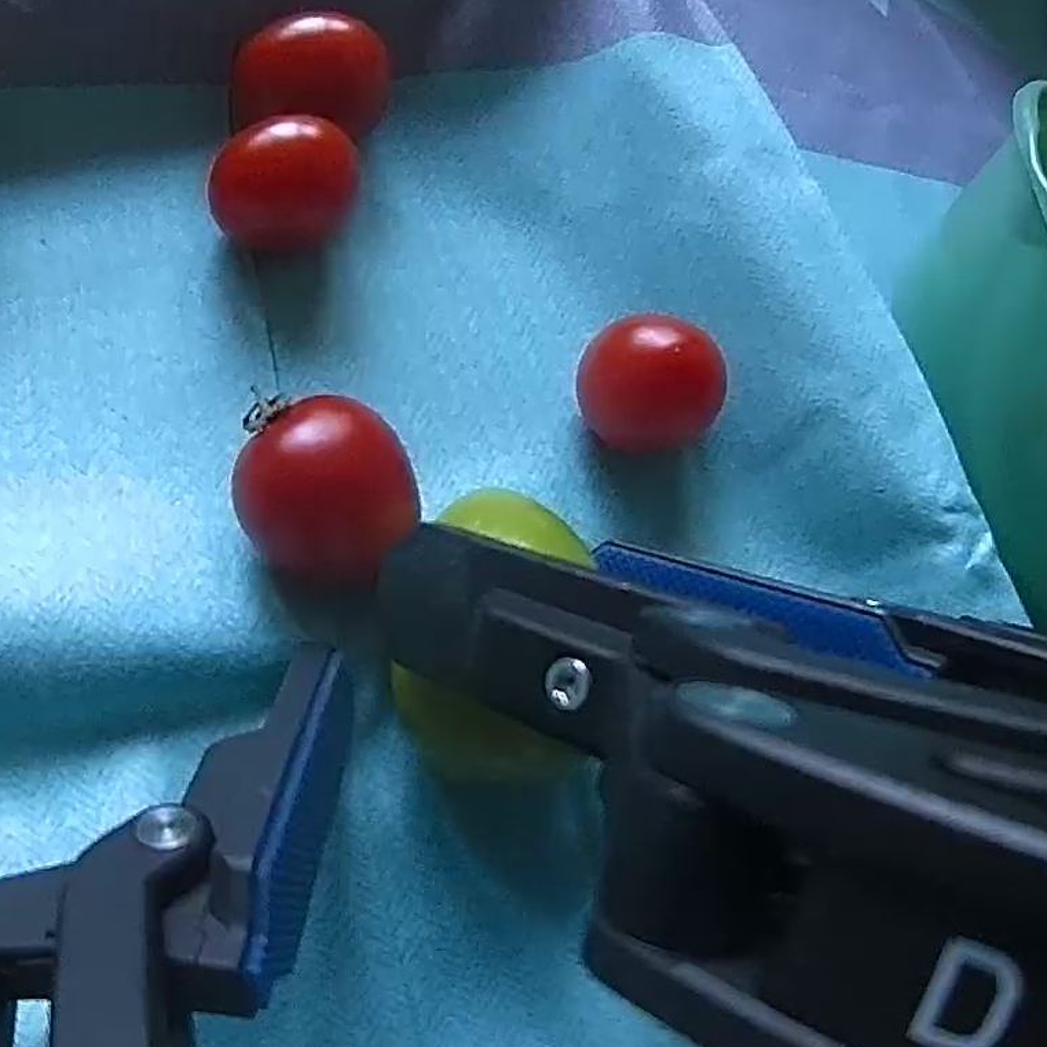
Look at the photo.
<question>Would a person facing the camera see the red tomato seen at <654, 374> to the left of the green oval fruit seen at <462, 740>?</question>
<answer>Yes</answer>
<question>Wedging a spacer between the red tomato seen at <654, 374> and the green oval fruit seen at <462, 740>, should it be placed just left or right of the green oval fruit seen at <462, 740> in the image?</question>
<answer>Right</answer>
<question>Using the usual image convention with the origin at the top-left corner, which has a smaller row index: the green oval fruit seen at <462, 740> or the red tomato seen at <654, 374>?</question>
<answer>The red tomato</answer>
